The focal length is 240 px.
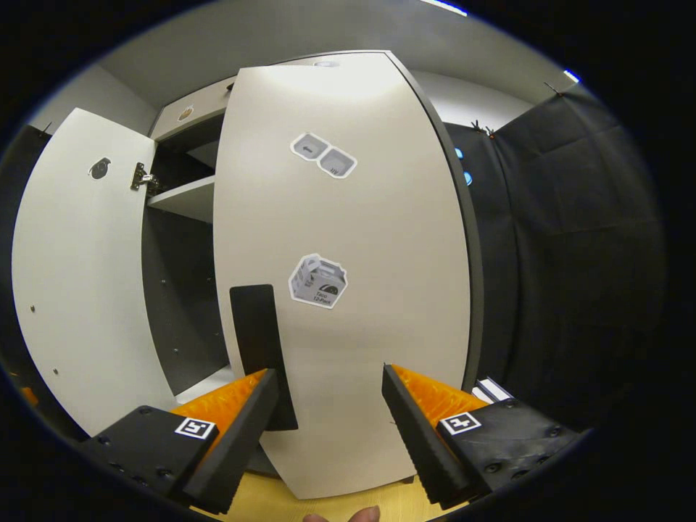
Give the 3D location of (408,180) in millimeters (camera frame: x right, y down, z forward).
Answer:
(71, -103, 245)

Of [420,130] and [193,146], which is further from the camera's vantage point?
[193,146]

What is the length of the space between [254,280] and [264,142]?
0.618ft

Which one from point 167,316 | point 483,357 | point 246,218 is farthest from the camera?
point 483,357

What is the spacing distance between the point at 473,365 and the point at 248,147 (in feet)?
1.370

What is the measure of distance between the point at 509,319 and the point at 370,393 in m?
0.963

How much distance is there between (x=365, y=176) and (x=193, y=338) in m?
0.495

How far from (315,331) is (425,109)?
36.5 centimetres

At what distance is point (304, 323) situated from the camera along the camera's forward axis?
9.16 inches

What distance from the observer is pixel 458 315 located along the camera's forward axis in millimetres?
241

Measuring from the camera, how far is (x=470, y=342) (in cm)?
24.0

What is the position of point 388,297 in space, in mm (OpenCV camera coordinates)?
(43, 43, 239)

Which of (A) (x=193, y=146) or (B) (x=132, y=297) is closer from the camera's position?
(B) (x=132, y=297)

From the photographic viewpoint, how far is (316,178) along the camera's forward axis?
23.8 centimetres

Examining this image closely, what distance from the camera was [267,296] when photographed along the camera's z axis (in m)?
0.215

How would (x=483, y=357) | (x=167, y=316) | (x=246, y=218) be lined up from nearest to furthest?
(x=246, y=218) < (x=167, y=316) < (x=483, y=357)

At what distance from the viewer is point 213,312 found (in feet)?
1.671

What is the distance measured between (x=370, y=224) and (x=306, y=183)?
0.085 m

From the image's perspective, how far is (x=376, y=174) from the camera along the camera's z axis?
0.243 meters

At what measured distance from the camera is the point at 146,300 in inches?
11.14

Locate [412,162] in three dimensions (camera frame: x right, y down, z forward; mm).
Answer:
(79, -131, 246)

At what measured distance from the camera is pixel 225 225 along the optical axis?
229 mm

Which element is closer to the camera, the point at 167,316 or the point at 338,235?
the point at 338,235
